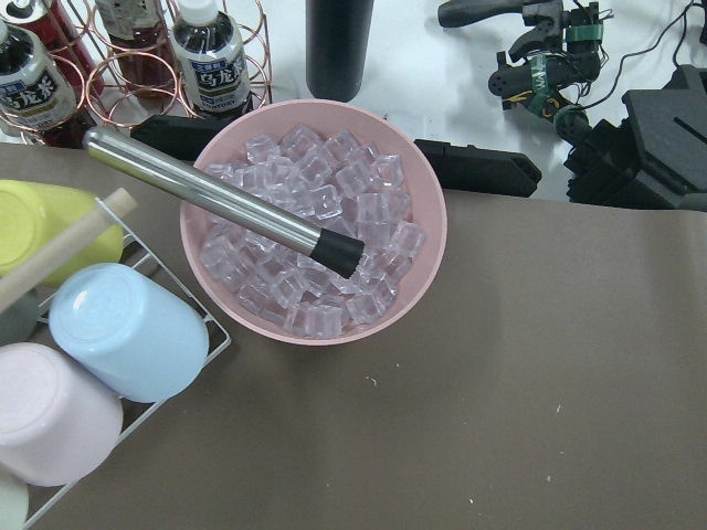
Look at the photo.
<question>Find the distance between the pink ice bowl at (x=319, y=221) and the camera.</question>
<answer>around 41.6 cm</answer>
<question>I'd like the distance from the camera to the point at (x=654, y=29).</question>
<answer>around 72.8 cm</answer>
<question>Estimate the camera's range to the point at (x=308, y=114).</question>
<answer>around 42.6 cm</answer>
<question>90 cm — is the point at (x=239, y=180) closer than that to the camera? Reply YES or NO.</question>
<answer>YES</answer>
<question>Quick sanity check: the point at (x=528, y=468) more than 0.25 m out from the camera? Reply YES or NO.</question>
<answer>YES</answer>
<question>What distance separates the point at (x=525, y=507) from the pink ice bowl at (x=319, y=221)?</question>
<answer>around 29.1 cm</answer>
